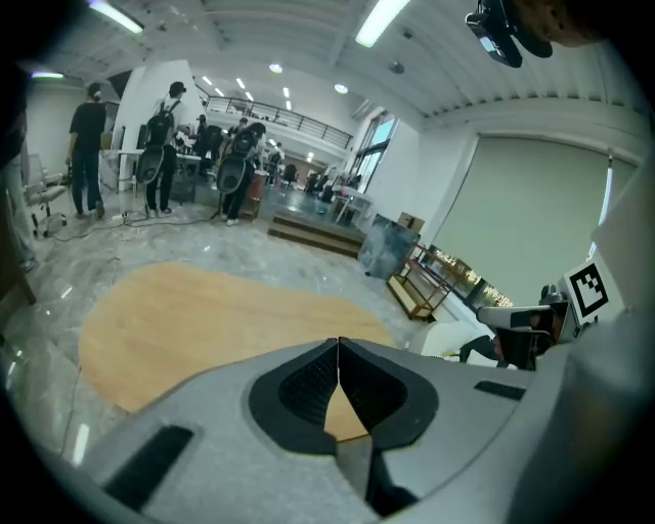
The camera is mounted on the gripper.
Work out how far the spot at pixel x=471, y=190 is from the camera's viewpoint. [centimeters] 148 centimeters
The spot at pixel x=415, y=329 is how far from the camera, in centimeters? 137 centimeters
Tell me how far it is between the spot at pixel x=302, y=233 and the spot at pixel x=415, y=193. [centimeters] 187 centimeters
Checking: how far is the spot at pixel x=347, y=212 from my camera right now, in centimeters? 385 centimeters
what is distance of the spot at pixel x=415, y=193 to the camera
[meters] 2.18 meters
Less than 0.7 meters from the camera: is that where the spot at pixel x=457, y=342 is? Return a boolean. false
